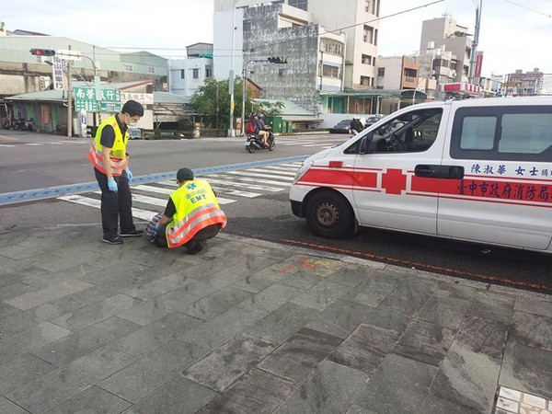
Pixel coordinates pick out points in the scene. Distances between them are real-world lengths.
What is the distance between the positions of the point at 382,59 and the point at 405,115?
56.5 m

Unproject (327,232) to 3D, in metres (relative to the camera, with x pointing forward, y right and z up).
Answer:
(6.47, 0.75, -0.37)

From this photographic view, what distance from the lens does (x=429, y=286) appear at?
15.6 ft

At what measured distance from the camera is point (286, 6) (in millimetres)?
51344

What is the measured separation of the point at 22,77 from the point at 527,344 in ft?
161

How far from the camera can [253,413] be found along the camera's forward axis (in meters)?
2.73

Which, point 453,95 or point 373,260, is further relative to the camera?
point 453,95

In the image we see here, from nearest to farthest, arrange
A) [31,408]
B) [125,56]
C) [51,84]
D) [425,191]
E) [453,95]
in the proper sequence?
[31,408], [425,191], [453,95], [51,84], [125,56]

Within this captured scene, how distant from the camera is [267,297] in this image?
14.5 ft

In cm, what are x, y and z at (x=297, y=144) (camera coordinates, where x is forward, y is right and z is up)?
(2639, 129, 370)

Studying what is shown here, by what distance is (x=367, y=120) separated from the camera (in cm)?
4312

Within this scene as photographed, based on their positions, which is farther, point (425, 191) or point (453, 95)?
point (453, 95)

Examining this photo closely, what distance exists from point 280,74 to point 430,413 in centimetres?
5415

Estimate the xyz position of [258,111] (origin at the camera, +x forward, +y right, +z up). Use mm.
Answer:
(41219, -1583, 8855)

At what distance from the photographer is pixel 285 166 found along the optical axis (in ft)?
51.5

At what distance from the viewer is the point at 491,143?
4992 mm

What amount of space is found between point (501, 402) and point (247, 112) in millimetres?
39162

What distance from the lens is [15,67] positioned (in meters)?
42.3

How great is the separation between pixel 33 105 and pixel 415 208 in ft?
133

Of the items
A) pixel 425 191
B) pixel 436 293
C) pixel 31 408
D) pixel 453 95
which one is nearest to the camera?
pixel 31 408

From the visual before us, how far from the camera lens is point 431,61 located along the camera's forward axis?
61.1 m

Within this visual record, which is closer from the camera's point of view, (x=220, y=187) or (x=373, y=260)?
(x=373, y=260)

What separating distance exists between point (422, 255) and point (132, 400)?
421 centimetres
